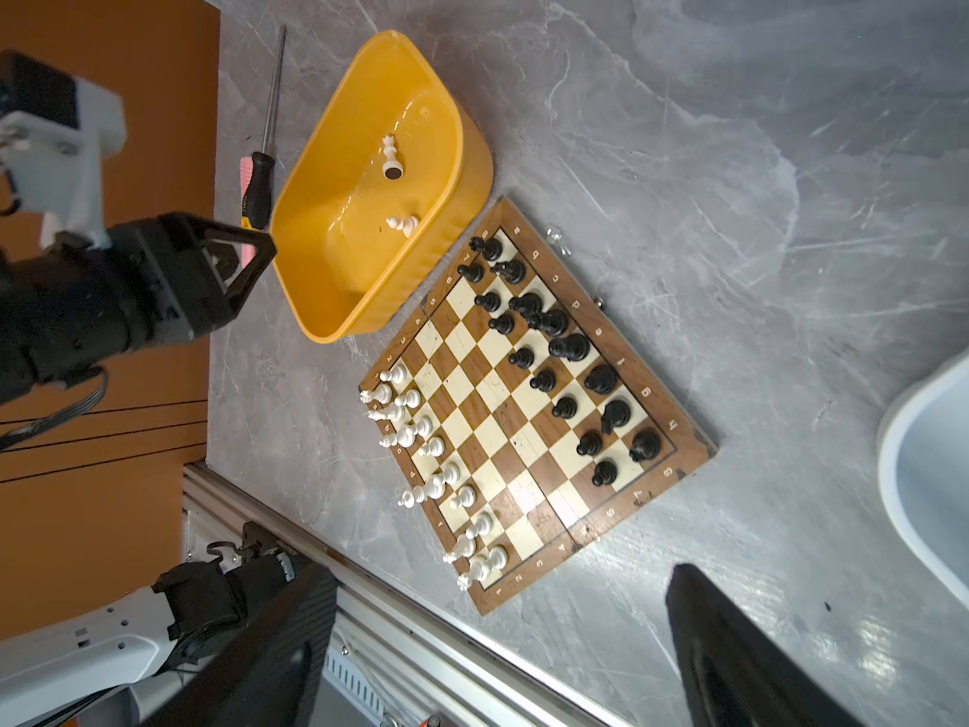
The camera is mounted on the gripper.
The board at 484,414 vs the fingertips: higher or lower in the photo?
higher
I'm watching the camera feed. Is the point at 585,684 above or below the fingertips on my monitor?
below
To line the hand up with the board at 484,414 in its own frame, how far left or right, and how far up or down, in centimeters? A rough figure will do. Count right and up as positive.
-1, -11
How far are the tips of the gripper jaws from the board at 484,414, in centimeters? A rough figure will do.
25
